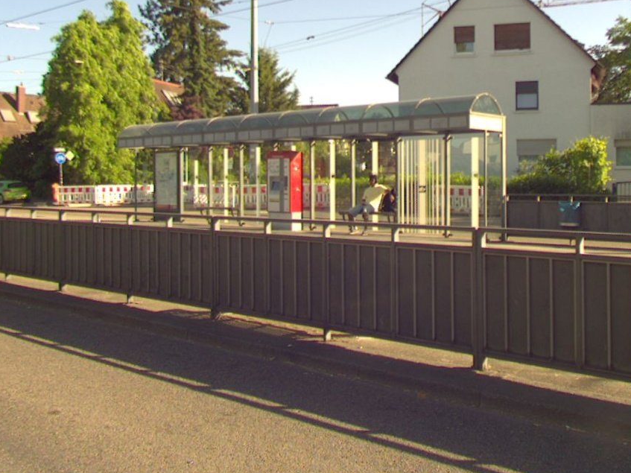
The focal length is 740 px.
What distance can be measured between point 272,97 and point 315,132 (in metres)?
48.4

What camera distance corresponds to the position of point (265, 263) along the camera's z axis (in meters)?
6.54

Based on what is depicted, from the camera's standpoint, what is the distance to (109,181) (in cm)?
4578

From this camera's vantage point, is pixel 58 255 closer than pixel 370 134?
Yes

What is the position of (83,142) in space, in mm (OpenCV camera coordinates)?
(-13782, -5495, 44596)

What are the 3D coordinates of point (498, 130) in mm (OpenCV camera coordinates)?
(3766, -2115, 15017)

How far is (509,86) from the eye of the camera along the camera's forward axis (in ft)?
115

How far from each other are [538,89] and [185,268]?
30687 millimetres

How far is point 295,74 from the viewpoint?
211 ft

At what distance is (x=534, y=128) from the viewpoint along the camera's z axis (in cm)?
3486

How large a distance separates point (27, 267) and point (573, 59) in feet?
99.6

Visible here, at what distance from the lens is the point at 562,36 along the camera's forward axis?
3409cm

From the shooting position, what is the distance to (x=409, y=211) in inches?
676

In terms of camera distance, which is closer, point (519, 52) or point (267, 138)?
point (267, 138)

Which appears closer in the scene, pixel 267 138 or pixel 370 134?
pixel 370 134

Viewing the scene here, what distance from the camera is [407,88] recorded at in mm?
36643

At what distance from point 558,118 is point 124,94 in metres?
27.1

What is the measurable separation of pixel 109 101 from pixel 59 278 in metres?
39.6

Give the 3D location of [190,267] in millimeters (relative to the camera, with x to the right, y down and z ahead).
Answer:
(-1194, 281, 7227)

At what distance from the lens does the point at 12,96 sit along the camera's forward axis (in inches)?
2963

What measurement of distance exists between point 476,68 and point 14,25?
2264cm

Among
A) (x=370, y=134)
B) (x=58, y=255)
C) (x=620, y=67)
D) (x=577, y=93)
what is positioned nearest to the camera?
(x=58, y=255)

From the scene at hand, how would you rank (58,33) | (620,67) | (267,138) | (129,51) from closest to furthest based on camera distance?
(267,138)
(58,33)
(129,51)
(620,67)
